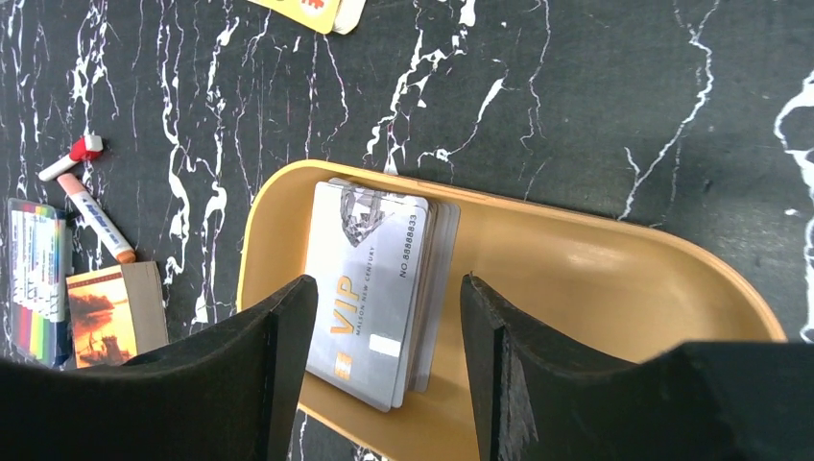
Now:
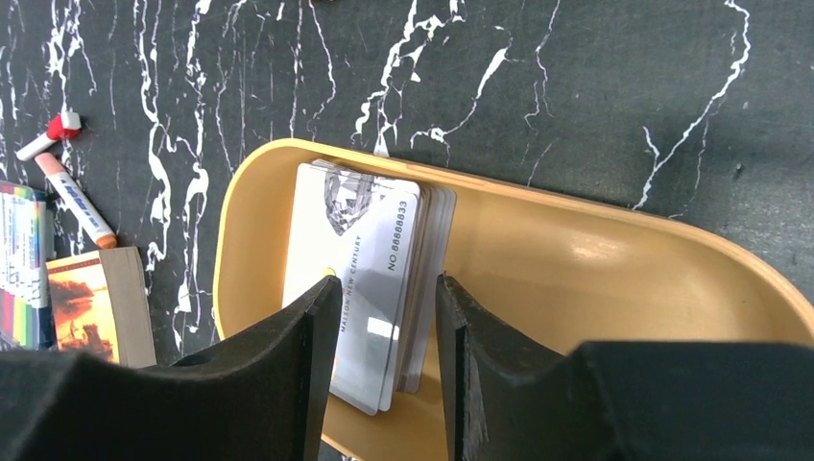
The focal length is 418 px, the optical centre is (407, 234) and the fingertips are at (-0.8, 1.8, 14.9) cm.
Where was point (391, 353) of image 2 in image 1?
[402, 354]
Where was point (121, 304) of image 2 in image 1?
[140, 317]
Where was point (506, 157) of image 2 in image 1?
[504, 174]
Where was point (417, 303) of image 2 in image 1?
[426, 308]
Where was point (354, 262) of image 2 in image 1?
[368, 271]
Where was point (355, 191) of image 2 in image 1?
[369, 206]
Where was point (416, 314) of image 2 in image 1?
[425, 318]
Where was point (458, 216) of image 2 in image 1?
[462, 228]
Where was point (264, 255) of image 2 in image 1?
[283, 267]
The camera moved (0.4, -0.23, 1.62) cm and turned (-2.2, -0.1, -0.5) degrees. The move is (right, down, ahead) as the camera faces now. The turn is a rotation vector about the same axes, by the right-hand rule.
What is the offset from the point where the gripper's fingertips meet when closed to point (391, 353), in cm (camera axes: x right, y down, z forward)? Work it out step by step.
In image 1: (402, 354)
Lens distortion: small, but the shift is too small to rely on once the turn is undone
Depth by eye ≈ 15.0 cm
Right of the camera = (x − centre x) × depth ÷ focal length = (391 − 407) × 15.0 ÷ 418 = -0.6 cm
Down from the camera = (y − centre y) × depth ÷ focal length = (353 − 234) × 15.0 ÷ 418 = 4.3 cm
From the fingertips = (right, down, depth) − fingertips = (-0.6, 4.3, 15.0) − (-0.8, 1.8, 14.9) = (0.2, 2.5, 0.1) cm
Is that point where the fingertips would close? maybe
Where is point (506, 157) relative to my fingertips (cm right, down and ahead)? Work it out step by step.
In image 1: (504, 174)
Lens distortion: small
Corrected for the turn = (504, 174) rotated by (2.2, 0.1, 0.5) degrees = (506, 158)
Parallax in y = 158 − 157 = 1 px, too small to triangulate
Depth by eye ≈ 15.1 cm
Right of the camera = (x − centre x) × depth ÷ focal length = (506 − 407) × 15.1 ÷ 418 = 3.6 cm
Down from the camera = (y − centre y) × depth ÷ focal length = (157 − 234) × 15.1 ÷ 418 = -2.8 cm
From the fingertips = (right, down, depth) − fingertips = (3.6, -2.8, 15.1) − (-0.8, 1.8, 14.9) = (4.4, -4.6, 0.2) cm
Is that point where the fingertips would close? no
